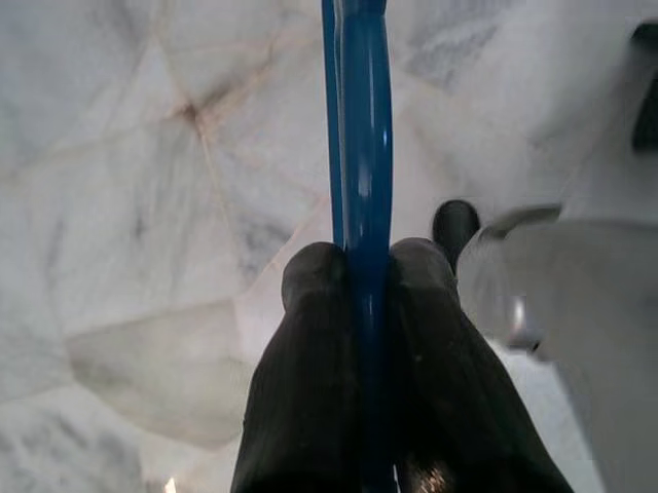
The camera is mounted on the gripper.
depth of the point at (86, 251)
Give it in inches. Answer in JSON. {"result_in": 27.7}
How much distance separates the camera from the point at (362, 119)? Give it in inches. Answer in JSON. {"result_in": 3.0}
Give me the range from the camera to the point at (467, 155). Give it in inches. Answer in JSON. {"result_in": 23.5}
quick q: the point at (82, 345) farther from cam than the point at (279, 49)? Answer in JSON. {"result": true}
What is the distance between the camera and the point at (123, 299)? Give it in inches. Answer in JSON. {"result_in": 27.7}
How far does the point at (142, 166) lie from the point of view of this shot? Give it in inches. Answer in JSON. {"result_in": 26.2}
